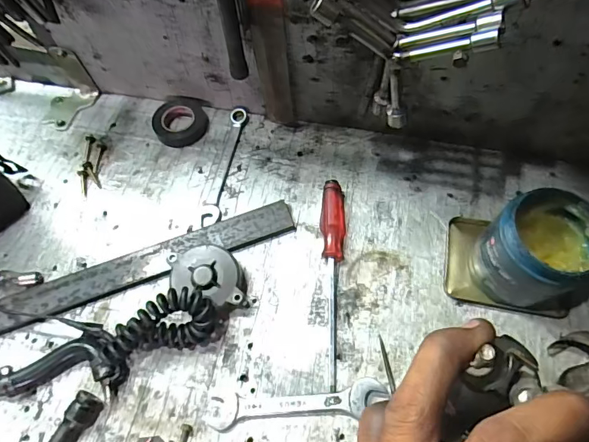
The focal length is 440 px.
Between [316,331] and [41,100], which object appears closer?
[316,331]

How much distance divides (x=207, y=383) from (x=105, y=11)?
1.370ft

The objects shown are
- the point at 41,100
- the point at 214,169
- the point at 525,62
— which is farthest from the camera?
the point at 41,100

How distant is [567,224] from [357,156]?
243 millimetres

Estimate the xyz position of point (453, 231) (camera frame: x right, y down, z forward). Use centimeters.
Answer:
(18.2, 1.2, 49.9)

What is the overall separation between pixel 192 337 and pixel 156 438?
95 mm

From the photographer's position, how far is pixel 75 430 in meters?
0.420

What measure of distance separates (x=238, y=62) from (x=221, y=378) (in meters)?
0.318

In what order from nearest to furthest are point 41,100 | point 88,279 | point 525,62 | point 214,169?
point 525,62 → point 88,279 → point 214,169 → point 41,100

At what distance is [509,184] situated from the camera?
1.724ft

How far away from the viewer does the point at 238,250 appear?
503 millimetres

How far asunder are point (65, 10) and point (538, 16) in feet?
1.624

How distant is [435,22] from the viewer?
0.328 m

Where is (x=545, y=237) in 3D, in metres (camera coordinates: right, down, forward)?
(0.256, 0.016, 0.444)

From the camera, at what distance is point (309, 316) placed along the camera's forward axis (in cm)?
46.7

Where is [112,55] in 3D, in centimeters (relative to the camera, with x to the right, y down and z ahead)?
(-23.0, -21.0, 55.3)

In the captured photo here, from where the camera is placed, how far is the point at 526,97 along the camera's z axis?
0.463m

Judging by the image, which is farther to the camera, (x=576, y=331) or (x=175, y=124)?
(x=175, y=124)

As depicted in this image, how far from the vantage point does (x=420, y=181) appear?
53.4 cm

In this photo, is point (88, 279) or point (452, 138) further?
point (452, 138)

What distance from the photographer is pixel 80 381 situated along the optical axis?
454mm

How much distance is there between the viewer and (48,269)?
51.0 centimetres

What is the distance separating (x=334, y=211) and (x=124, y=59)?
0.329 m
